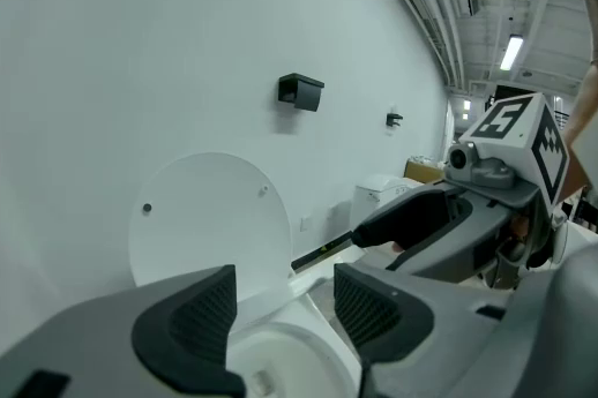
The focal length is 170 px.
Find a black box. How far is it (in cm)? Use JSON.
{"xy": [300, 91], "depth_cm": 64.2}
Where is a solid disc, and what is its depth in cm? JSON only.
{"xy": [211, 225], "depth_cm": 36.0}
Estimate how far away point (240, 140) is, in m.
0.657
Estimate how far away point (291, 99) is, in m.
0.686
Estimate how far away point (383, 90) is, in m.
1.211
